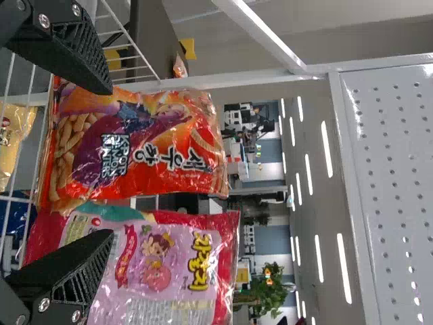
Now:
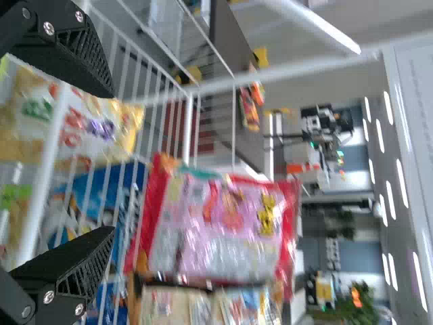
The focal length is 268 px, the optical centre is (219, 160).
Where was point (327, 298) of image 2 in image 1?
[244, 281]
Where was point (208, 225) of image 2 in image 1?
[123, 287]
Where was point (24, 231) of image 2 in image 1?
out of view
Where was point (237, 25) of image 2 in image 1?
[162, 9]
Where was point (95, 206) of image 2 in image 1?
out of view
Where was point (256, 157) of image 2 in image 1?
hidden
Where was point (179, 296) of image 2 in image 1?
out of view
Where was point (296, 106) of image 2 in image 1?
[221, 101]
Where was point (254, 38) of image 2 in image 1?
[180, 26]
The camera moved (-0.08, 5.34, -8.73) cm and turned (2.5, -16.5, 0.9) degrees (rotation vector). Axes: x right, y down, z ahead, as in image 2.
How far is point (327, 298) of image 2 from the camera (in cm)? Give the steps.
In image 1: (244, 281)
Lens distortion: small
With the camera's turn undone = (244, 281) rotated by (-2.5, 16.5, -0.9) degrees = (330, 304)
Shift in y = 304 - 298 = 6 px, too small to triangulate
Depth by eye: about 595.1 cm
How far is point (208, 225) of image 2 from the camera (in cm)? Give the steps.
In image 1: (123, 287)
Lens distortion: small
With the camera's turn undone = (123, 287) rotated by (-2.5, 16.5, -0.9) degrees = (205, 295)
Shift in y = 295 - 225 = 70 px
Pixels from centre = 295 - 160 = 135 px
Depth = (focal length * move down - pixels from centre * move ahead) / shift = (268 * 5.34 - 135 * (-8.73)) / 70 = (1431.12 - (-1178.55)) / 70 = 2609.67 / 70 = 37.3 cm
